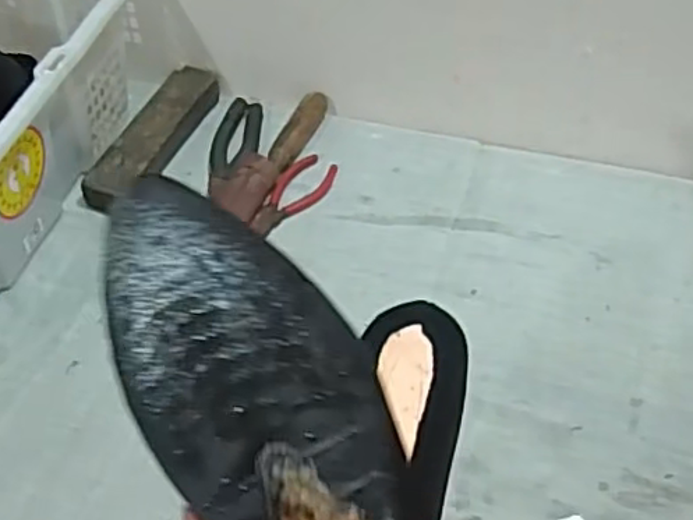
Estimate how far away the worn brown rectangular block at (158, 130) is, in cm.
87.3
